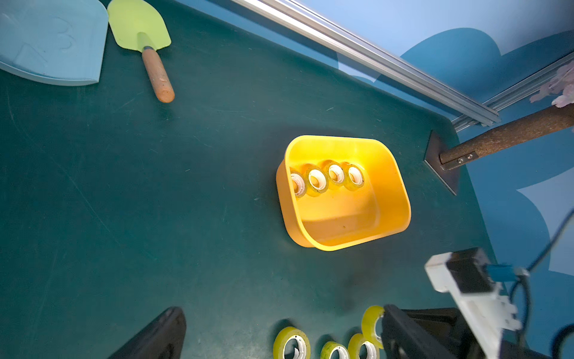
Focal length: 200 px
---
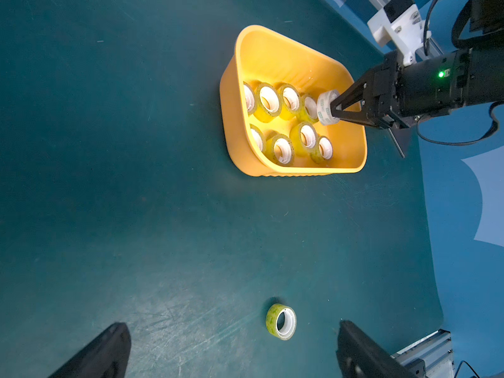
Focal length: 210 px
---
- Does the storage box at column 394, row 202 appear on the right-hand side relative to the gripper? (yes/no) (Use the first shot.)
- yes
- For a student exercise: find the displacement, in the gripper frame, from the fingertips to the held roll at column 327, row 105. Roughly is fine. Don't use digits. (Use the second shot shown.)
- right: fifteen centimetres, up: six centimetres and forward: twenty-nine centimetres
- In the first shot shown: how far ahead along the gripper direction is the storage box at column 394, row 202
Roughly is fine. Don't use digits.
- twenty-seven centimetres
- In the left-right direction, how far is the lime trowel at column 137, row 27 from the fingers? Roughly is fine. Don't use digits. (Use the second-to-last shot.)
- left: twenty-one centimetres
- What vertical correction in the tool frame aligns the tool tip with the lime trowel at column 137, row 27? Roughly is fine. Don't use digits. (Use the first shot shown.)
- up: fifteen centimetres
